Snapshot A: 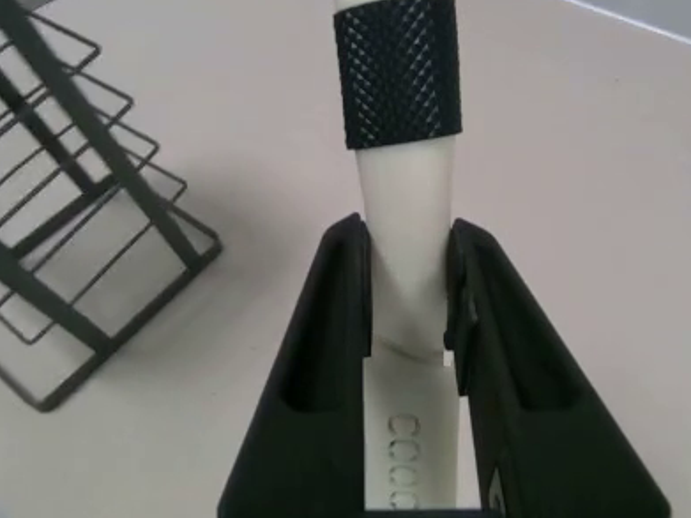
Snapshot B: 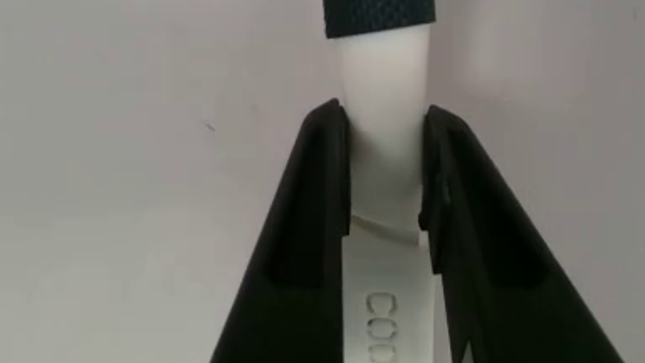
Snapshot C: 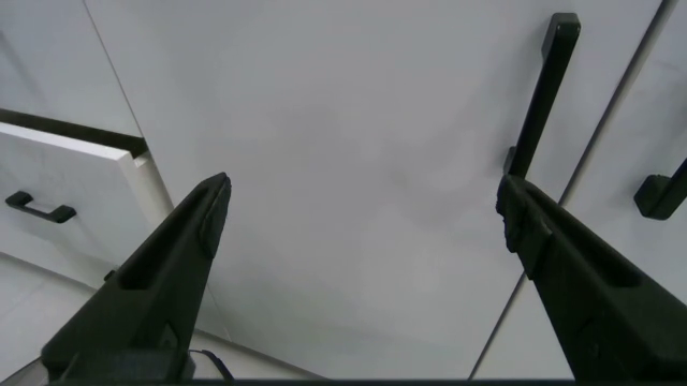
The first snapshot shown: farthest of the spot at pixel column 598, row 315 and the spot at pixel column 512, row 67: The spot at pixel column 512, row 67
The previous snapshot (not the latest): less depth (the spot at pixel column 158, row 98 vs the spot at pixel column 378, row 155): The spot at pixel column 378, row 155
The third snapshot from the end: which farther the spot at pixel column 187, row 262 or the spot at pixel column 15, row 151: The spot at pixel column 15, row 151
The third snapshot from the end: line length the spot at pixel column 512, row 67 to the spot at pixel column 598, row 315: 21.5 cm
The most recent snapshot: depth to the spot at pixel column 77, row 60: 32.4 cm
